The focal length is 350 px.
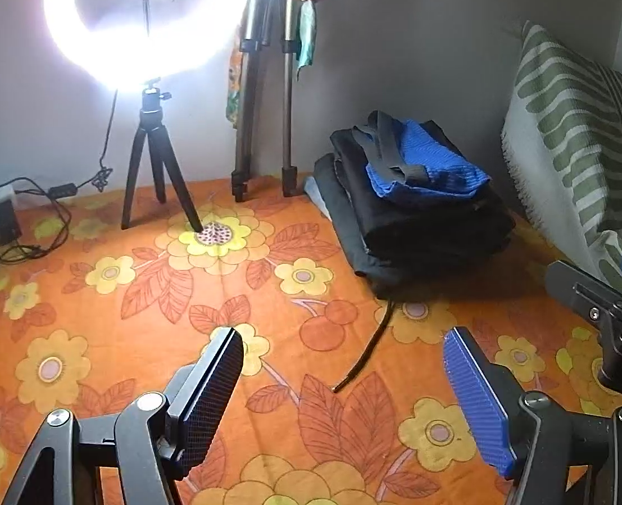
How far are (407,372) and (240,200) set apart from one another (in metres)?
0.378

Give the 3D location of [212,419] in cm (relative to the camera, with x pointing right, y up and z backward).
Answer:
(-2.9, -4.8, -9.0)

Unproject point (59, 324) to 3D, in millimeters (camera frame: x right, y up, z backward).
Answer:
(-294, -84, -317)

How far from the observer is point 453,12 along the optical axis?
1.710 feet

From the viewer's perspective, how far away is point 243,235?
482 millimetres

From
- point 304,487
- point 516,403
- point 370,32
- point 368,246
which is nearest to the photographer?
point 516,403

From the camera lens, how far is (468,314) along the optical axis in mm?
382

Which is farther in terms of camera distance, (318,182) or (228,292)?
(318,182)

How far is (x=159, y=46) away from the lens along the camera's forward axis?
1.135 ft

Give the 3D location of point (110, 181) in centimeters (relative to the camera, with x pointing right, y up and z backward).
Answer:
(-37.2, 12.5, -55.1)

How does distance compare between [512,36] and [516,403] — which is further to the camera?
[512,36]

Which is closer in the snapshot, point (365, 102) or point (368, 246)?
point (368, 246)

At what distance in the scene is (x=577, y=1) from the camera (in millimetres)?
530

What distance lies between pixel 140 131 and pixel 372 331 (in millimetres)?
382

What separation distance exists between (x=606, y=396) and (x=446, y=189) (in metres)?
0.326

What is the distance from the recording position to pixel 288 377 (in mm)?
304

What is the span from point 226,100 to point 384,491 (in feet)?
1.885

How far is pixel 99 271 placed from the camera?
0.395m

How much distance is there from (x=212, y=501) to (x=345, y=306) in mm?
250

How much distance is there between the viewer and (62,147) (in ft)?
1.551

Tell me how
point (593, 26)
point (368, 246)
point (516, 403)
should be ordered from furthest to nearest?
point (593, 26) → point (368, 246) → point (516, 403)

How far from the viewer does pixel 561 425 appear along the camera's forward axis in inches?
2.28

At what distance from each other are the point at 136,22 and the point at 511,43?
29.57 inches
